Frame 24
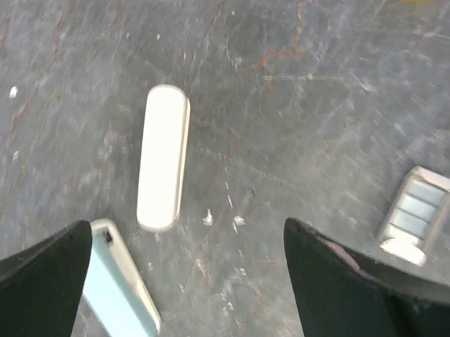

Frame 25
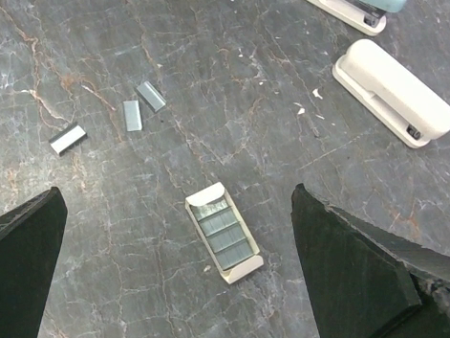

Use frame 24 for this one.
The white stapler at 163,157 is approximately 3.2 centimeters in width.
